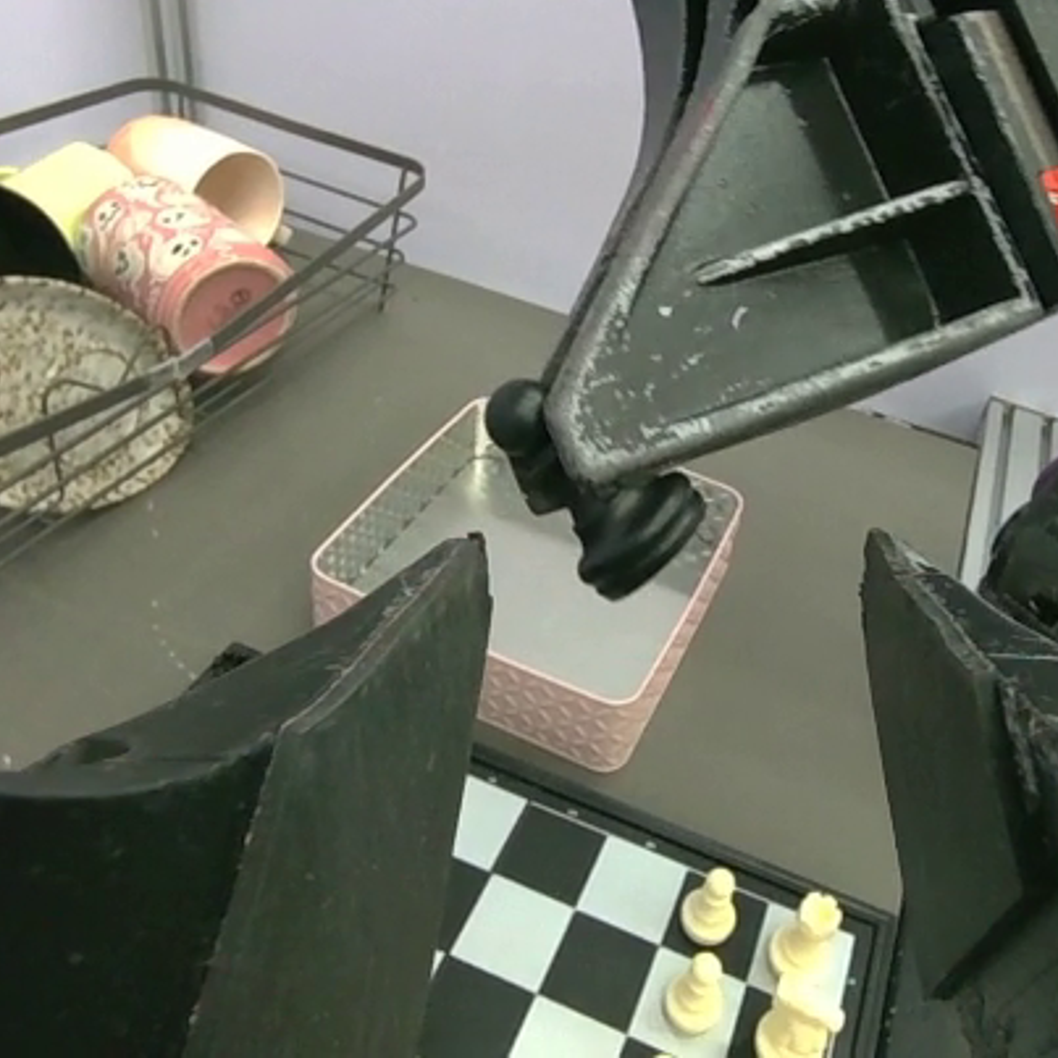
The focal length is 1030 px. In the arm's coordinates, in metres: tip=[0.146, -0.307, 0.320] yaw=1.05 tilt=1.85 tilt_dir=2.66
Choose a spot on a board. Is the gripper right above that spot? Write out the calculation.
Board: at (560, 954)
Spot straight below the gripper: (671, 561)
Offset right in the picture ≈ -0.004 m
Offset up in the picture ≈ 0.095 m, ignoring height (the point only appears below the landing spot because of the viewpoint)
Picture right, in the arm's axes = (cos(yaw), sin(yaw)) = (cos(1.05), sin(1.05)) = (0.498, 0.867)
Picture up, in the arm's axes = (-sin(yaw), cos(yaw)) = (-0.867, 0.498)
Move = offset right * picture right + offset up * picture up = -0.004 * (0.498, 0.867) + 0.095 * (-0.867, 0.498) = (-0.084, 0.044) m
New position = tip + move = (0.146, -0.307) + (-0.084, 0.044) = (0.062, -0.263) m
Length of the move = sqrt((-0.084)^2 + 0.044^2) = 0.095 m
Lined up (within 0.02 m)? 0.095 >= 0.02, so no
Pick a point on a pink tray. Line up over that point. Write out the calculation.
Pink tray: at (578, 636)
Spot straight below the gripper: (671, 561)
Offset right in the picture ≈ -0.010 m
Offset up in the picture ≈ 0.270 m, ignoring height (the point only appears below the landing spot because of the viewpoint)
Picture right, in the arm's axes = (cos(yaw), sin(yaw)) = (cos(1.05), sin(1.05)) = (0.498, 0.867)
Picture up, in the arm's axes = (-sin(yaw), cos(yaw)) = (-0.867, 0.498)
Move = offset right * picture right + offset up * picture up = -0.010 * (0.498, 0.867) + 0.270 * (-0.867, 0.498) = (-0.239, 0.126) m
New position = tip + move = (0.146, -0.307) + (-0.239, 0.126) = (-0.093, -0.181) m
Length of the move = sqrt((-0.239)^2 + 0.126^2) = 0.270 m
Lined up to begin with (within 0.02 m)? 0.270 >= 0.02, so no
